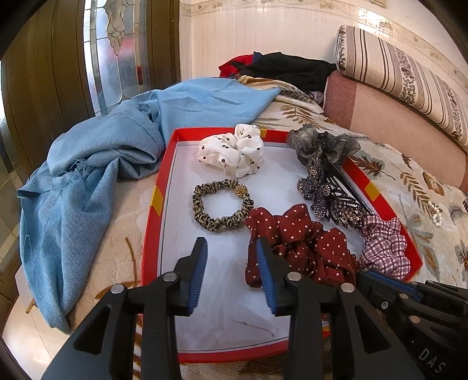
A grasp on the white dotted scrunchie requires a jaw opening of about 2.9 inches.
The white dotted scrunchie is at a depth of 7.1 inches.
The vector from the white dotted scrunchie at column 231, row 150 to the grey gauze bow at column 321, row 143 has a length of 5.2 inches.
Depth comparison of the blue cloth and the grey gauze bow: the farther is the grey gauze bow.
